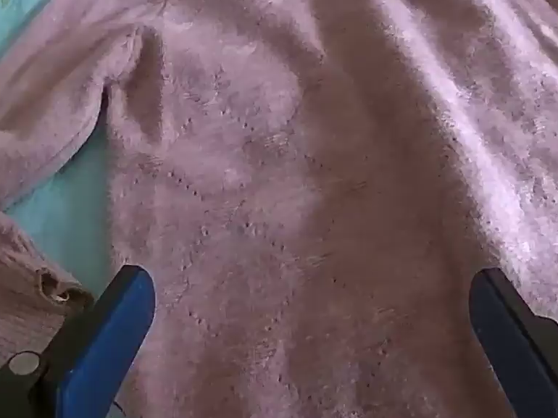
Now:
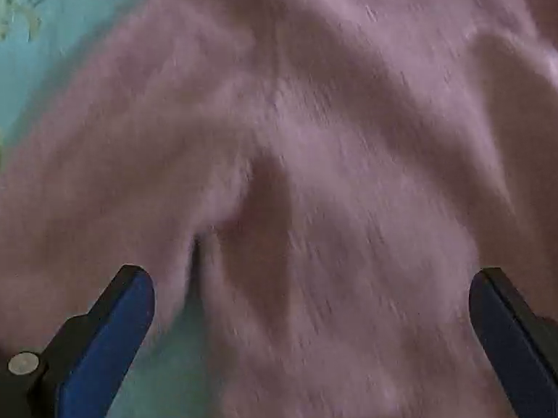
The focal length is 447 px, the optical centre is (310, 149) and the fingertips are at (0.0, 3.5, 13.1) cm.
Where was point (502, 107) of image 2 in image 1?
[323, 2]
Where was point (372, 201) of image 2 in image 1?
[221, 59]
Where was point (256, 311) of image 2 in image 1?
[140, 125]
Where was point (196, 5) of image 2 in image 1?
out of view
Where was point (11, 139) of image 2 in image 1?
out of view
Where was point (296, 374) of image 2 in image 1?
[164, 160]
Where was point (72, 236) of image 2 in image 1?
[25, 110]
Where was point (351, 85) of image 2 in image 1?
out of view
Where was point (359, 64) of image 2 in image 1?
out of view
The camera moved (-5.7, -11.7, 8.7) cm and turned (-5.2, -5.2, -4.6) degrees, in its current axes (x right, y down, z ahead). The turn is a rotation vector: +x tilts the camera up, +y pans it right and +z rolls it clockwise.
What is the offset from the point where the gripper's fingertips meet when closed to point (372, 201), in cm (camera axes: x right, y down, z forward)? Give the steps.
In image 1: (221, 59)
Lens distortion: small
Without the rotation = (221, 59) rotated by (5.2, 5.2, 4.6) degrees = (270, 12)
Disparity in y = 12 − 201 = -189 px
Pixels from centre = 12 − 149 = -137 px
Depth = (focal length × move down − pixels from centre × move ahead) ÷ disparity = (447 × (-11.7) − (-137) × 8.7) ÷ (-189) = (-5229.9 − (-1191.9)) ÷ (-189) = -4038 ÷ (-189) = 21.4 cm
Right of the camera = (x − centre x) × depth ÷ focal length = (372 − 310) × 21.4 ÷ 447 = 3.0 cm
Down from the camera = (y − centre y) × depth ÷ focal length = (201 − 149) × 21.4 ÷ 447 = 2.5 cm
From the fingertips = (right, down, depth) − fingertips = (3.0, 2.5, 21.4) − (0.0, 3.5, 13.1) = (3.0, -1.0, 8.3) cm
Is that point where the fingertips would close? no
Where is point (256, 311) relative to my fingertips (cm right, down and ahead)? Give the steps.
In image 1: (140, 125)
Lens distortion: small
Without the rotation = (140, 125) rotated by (5.2, 5.2, 4.6) degrees = (188, 74)
Disparity in y = 74 − 311 = -237 px
Pixels from centre = 74 − 149 = -75 px
Depth = (focal length × move down − pixels from centre × move ahead) ÷ disparity = (447 × (-11.7) − (-75) × 8.7) ÷ (-237) = (-5229.9 − (-652.5)) ÷ (-237) = -4577.4 ÷ (-237) = 19.3 cm
Right of the camera ≈ -2.5 cm
Down from the camera ≈ 7.4 cm
From the fingertips = (right, down, depth) − fingertips = (-2.5, 7.4, 19.3) − (0.0, 3.5, 13.1) = (-2.5, 3.9, 6.2) cm
Is that point where the fingertips would close? no
